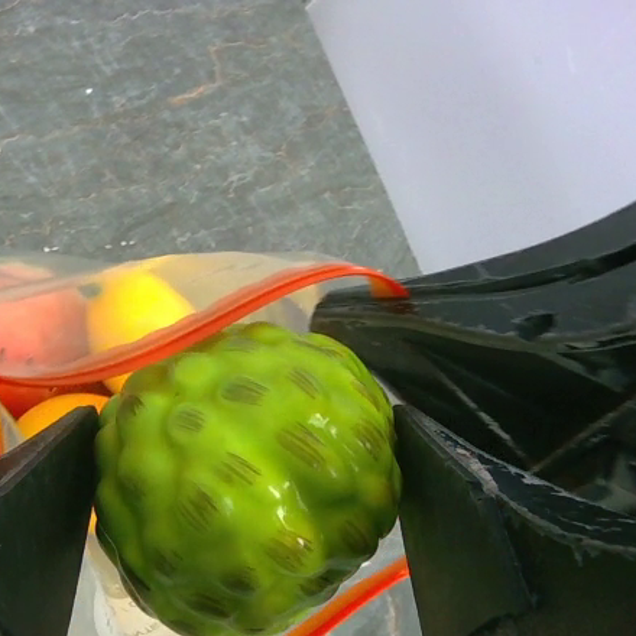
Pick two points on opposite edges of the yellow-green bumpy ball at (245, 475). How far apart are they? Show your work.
Physical span ≈ 5.8 cm
Endpoints: (189, 352), (308, 611)
Apparent span = sqrt((308 - 189)^2 + (611 - 352)^2) = 285 px
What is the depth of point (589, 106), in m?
0.57
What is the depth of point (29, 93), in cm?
41.0
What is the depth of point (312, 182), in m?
0.60
